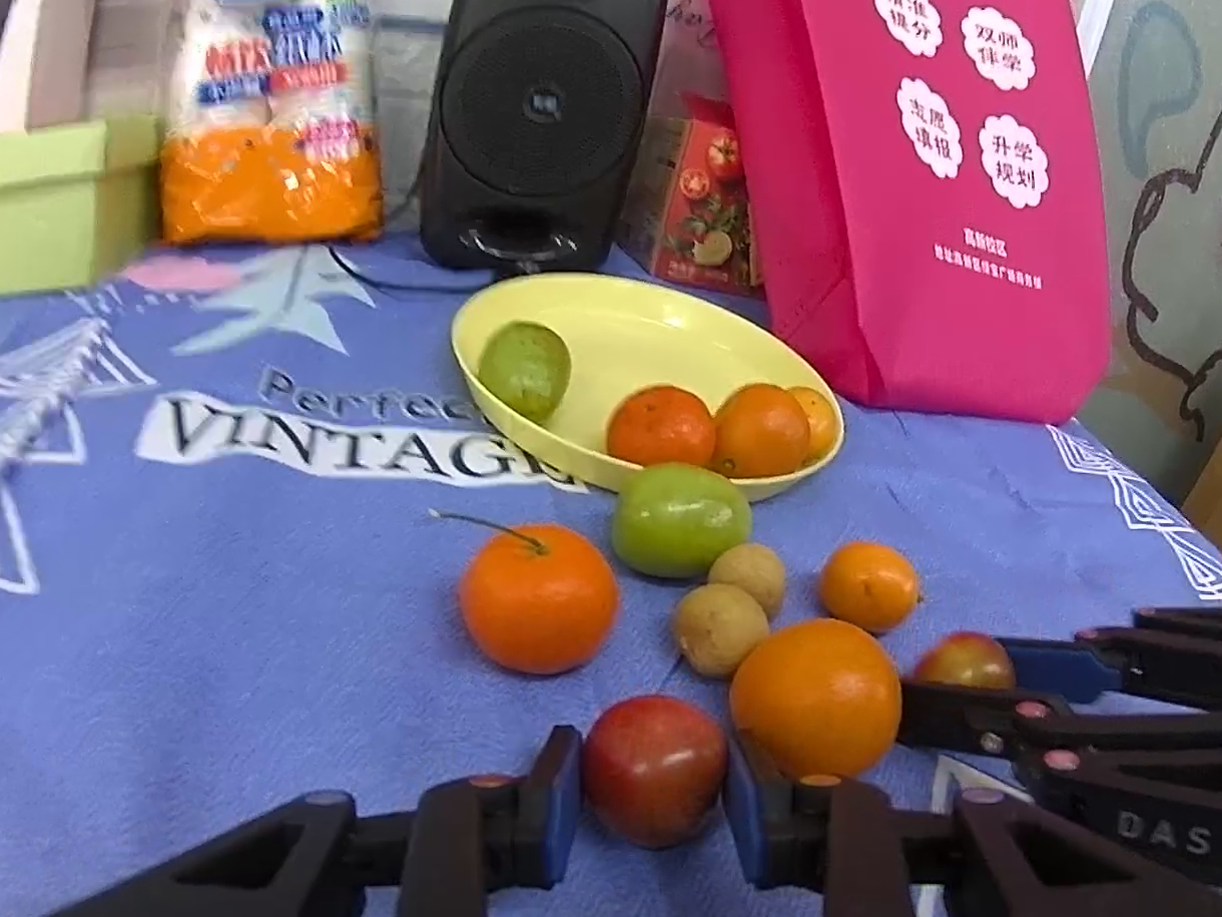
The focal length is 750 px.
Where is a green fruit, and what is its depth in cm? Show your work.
Position in the image: (678, 518)
Opposite edges: (613, 512), (751, 531)
Span in pixels = sqrt((751 - 613)^2 + (531 - 512)^2) = 139 px
Actual span: about 4.4 cm
Distance = focal length * actual span / span in pixels = 750 * 4.4 / 139 = 23.7 cm
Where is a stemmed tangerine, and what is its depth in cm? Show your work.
Position in the image: (538, 596)
Opposite edges: (457, 588), (616, 608)
Span in pixels = sqrt((616 - 457)^2 + (608 - 588)^2) = 160 px
Actual span: about 4.2 cm
Distance = focal length * actual span / span in pixels = 750 * 4.2 / 160 = 19.7 cm
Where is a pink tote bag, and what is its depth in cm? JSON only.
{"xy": [927, 155], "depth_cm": 39.6}
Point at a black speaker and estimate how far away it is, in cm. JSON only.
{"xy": [543, 95], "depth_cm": 36.2}
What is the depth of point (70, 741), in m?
0.130
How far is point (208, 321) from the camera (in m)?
0.301
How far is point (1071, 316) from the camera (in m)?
0.474
